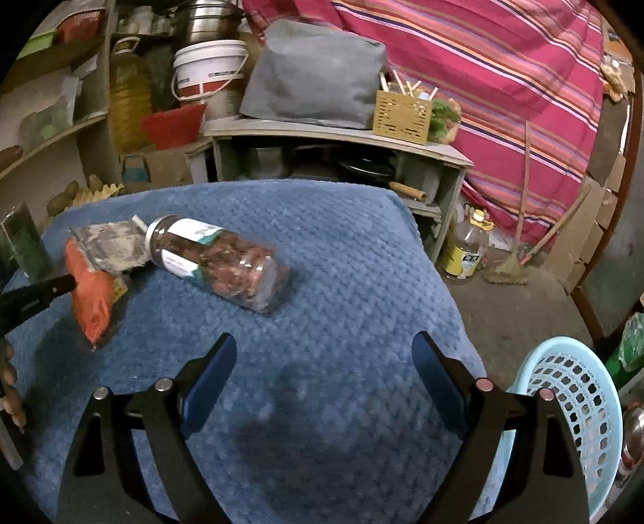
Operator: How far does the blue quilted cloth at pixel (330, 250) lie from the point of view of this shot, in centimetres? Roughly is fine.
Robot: 27 centimetres.
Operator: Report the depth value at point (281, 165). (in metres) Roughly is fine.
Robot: 0.78 metres.
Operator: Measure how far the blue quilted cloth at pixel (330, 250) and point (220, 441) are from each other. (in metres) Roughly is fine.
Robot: 0.21 metres.
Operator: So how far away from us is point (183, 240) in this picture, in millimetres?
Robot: 194 millimetres.
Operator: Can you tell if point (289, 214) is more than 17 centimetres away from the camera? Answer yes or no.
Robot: Yes.
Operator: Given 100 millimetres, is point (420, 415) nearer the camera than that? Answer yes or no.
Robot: No.
